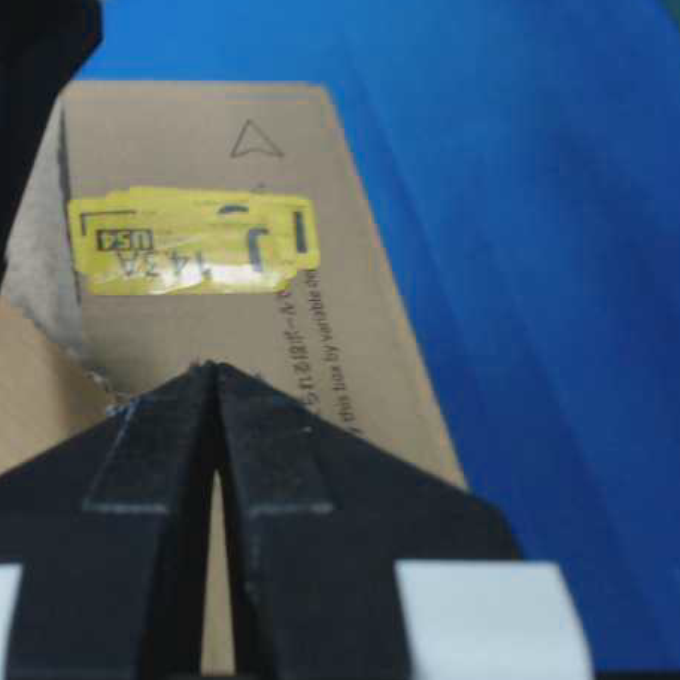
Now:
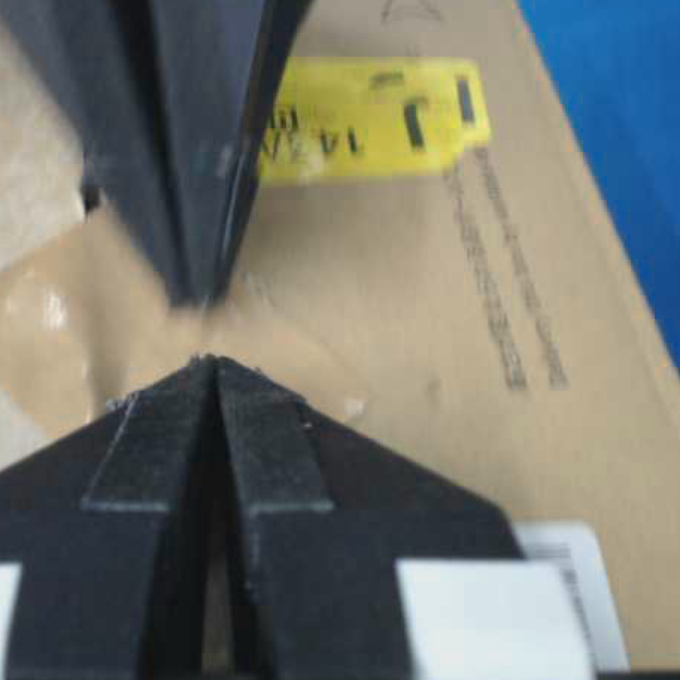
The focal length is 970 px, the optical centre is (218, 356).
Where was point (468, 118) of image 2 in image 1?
[302, 246]
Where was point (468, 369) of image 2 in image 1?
hidden
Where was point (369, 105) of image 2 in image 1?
[217, 232]
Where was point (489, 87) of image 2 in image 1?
[323, 216]
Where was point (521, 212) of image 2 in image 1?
[346, 328]
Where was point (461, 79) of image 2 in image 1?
[297, 212]
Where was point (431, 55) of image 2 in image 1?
[273, 191]
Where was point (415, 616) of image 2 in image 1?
on the gripper
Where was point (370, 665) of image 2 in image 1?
on the gripper
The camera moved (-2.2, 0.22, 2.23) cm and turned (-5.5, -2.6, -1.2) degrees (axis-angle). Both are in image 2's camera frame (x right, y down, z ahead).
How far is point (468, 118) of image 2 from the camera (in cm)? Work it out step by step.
In image 1: (302, 246)
Lens distortion: small
With the camera's turn undone = (302, 246) rotated by (5.5, 2.6, 1.2) degrees = (352, 152)
Parallax in x = 352 - 468 = -116 px
Pixels from centre = 352 - 218 = 134 px
Depth = (focal length * move right - pixels from centre * move ahead) / parallax = (970 * (-2.2) - 134 * 2.23) / (-116) = (-2134 - 298.82) / (-116) = -2432.82 / (-116) = 21.0 cm
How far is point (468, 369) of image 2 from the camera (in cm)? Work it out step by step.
In image 1: hidden, so can't triangulate
Estimated depth: about 17.9 cm
